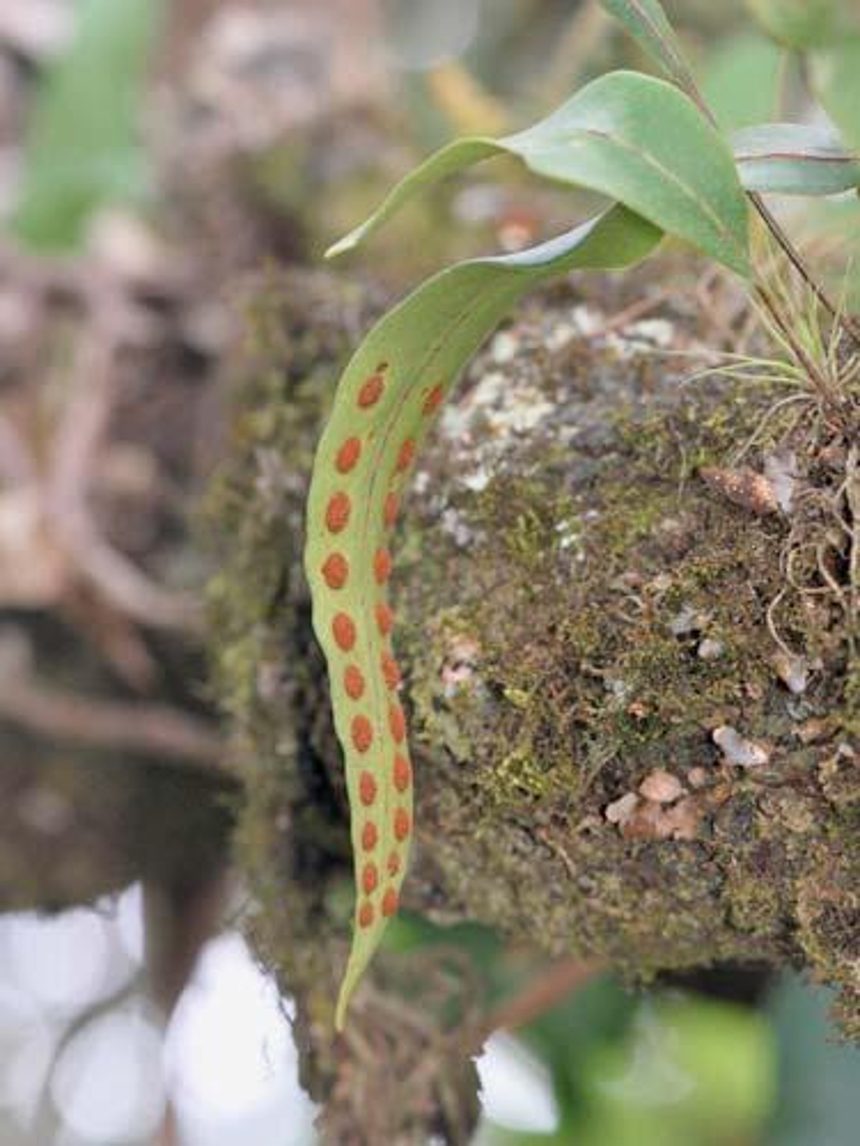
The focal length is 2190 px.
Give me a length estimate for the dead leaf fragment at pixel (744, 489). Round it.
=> Somewhere around 1 cm.
